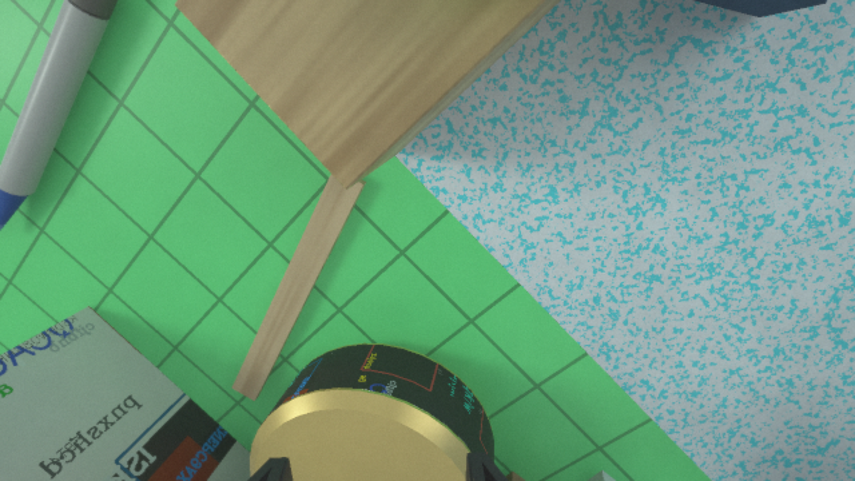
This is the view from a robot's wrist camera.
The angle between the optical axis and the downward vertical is 23°.
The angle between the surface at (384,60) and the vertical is 90°.
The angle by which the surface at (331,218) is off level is 0°.
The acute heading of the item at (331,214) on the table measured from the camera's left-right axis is 61°.
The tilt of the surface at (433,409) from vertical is 1°.
